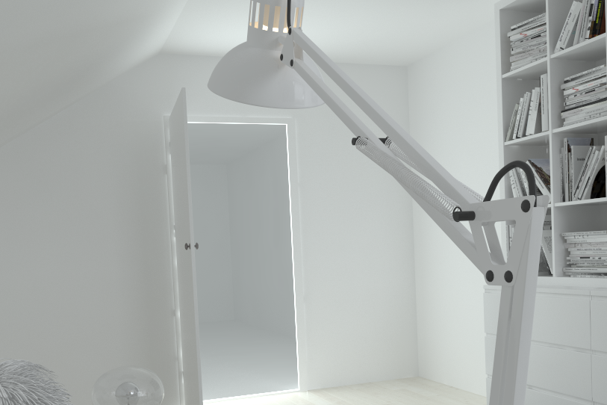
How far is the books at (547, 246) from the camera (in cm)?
357.6
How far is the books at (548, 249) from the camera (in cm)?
356.1
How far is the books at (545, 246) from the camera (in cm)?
365.2
